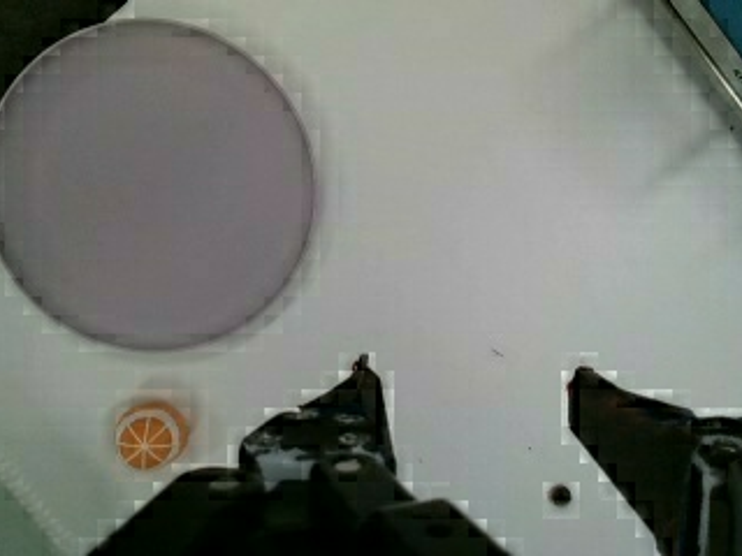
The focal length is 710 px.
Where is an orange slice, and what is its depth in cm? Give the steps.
Position in the image: (140, 448)
Edge pixels: (117, 435), (186, 435)
Size in pixels = 186 − 117 = 69 px
Actual size ≈ 5.0 cm
Depth = focal length × actual size / size in pixels = 710 × 5.0 / 69 = 51.4 cm
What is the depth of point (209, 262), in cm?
51.5
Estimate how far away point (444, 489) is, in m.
0.516
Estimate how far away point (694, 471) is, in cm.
12.6
